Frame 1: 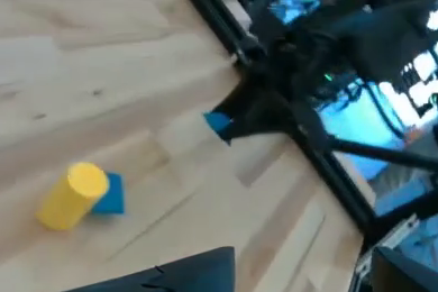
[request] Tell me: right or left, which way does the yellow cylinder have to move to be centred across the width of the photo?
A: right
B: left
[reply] A: right
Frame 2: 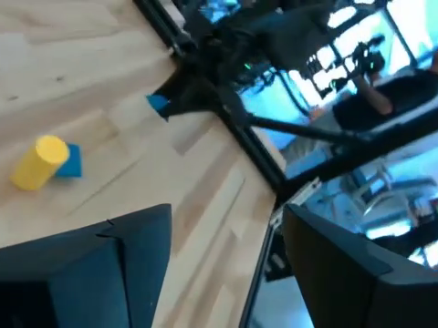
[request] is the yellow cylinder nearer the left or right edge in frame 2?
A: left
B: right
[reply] A: left
